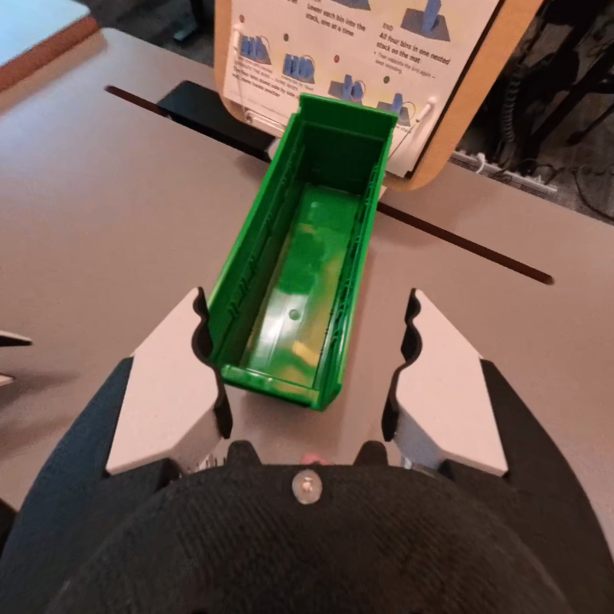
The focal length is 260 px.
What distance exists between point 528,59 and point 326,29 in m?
2.684

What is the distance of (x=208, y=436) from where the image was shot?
6.9 centimetres

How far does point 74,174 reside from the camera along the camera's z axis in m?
0.447

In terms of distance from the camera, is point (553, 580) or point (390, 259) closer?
point (553, 580)

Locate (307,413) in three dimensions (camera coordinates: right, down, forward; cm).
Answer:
(0.1, 13.5, 32.5)

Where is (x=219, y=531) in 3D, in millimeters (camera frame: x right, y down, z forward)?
(-15, 38, 44)

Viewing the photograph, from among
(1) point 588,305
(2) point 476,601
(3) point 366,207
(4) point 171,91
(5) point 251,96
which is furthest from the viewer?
(4) point 171,91

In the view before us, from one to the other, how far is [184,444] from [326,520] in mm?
37

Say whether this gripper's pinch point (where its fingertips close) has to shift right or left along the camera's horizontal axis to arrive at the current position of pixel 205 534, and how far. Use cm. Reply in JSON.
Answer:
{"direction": "left", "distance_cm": 1.7}

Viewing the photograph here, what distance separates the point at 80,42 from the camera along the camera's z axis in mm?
585

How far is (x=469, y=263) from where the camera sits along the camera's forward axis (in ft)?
1.354

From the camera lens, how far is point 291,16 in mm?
294

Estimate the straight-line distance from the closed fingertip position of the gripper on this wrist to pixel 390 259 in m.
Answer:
0.297

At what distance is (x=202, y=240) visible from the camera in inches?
16.21

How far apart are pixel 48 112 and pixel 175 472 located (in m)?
0.766

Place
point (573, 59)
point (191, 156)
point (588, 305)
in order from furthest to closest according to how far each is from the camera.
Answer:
1. point (573, 59)
2. point (191, 156)
3. point (588, 305)

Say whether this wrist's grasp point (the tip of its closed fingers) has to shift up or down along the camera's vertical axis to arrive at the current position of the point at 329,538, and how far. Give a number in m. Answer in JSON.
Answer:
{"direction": "down", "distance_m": 0.053}

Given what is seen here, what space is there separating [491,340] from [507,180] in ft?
5.150

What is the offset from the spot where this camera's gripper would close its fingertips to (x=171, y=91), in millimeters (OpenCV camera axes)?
(-280, -432, 381)

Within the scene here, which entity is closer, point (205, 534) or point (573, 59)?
point (205, 534)

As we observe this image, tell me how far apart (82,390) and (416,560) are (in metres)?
0.419

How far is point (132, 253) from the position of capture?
1.304 feet

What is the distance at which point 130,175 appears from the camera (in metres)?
0.451

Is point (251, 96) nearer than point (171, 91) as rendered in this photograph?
Yes

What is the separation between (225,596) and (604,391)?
52.1cm

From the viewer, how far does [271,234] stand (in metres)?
0.269

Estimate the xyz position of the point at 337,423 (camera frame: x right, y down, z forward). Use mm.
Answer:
(39, 146, 322)
